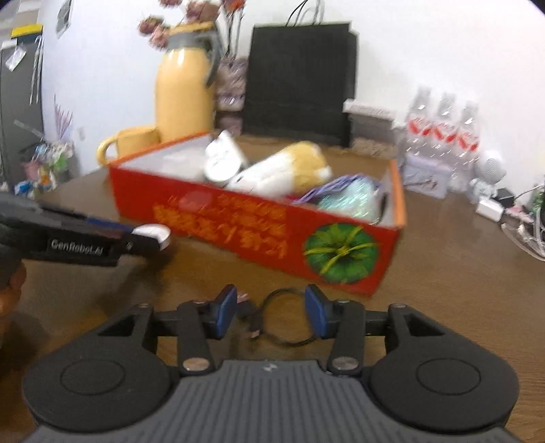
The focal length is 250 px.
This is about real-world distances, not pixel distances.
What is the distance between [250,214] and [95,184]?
1.238 feet

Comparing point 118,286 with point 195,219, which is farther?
point 195,219

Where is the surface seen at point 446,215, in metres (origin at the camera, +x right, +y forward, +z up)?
(0.304, 0.366, 0.021)

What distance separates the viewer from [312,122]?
0.520 m

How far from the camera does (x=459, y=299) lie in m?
0.198

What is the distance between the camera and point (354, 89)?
50.6 centimetres

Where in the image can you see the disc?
(155, 233)

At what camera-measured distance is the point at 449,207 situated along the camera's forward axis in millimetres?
403

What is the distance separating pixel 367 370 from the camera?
0.054 metres

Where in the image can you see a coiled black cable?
(254,329)

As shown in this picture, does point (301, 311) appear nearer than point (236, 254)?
Yes

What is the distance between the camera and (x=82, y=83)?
3.447 ft

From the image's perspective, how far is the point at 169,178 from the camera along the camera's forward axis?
0.741ft

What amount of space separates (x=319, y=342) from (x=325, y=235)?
7.9 centimetres

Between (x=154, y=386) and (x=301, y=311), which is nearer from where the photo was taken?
(x=154, y=386)

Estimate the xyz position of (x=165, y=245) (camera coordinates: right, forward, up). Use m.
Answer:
(-0.097, 0.217, -0.016)

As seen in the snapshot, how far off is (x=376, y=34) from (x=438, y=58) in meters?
0.161

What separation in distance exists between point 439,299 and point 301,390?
0.726 feet

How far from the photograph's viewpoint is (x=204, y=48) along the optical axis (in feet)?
1.494
